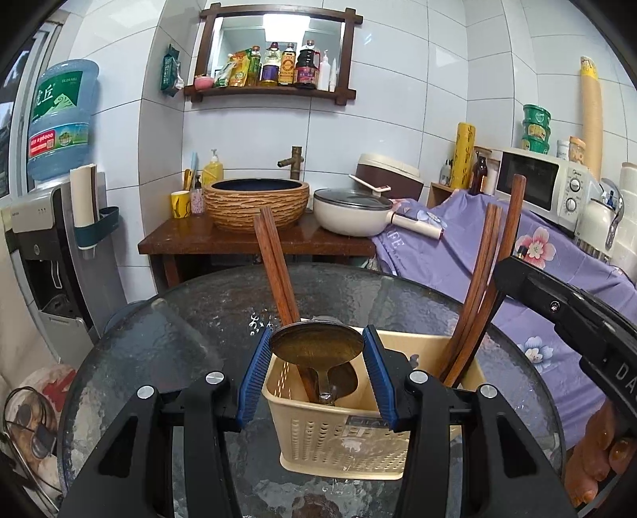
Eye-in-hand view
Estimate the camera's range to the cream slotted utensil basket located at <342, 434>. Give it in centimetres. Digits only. 12.4
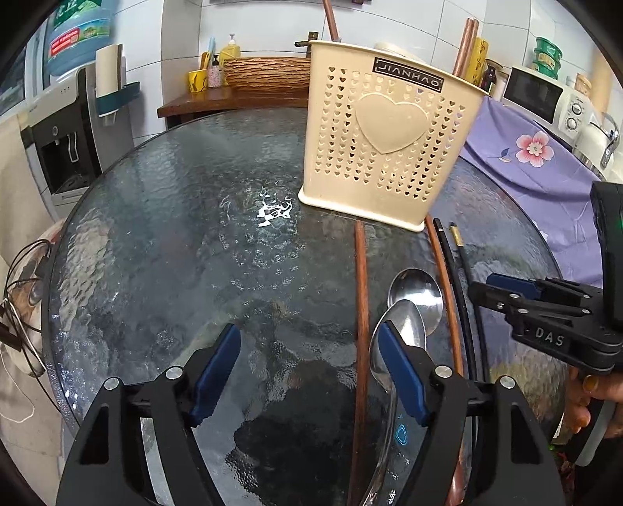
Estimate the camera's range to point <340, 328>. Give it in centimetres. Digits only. 15.1
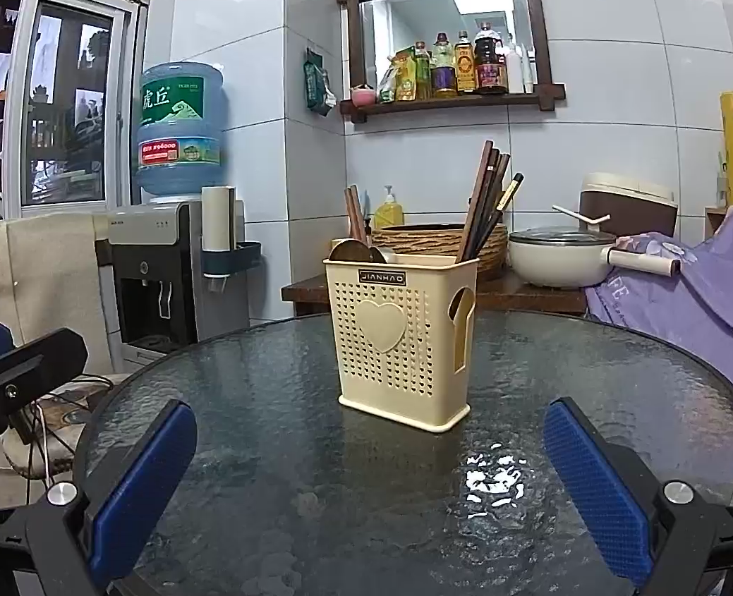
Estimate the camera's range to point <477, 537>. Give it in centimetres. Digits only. 24.8
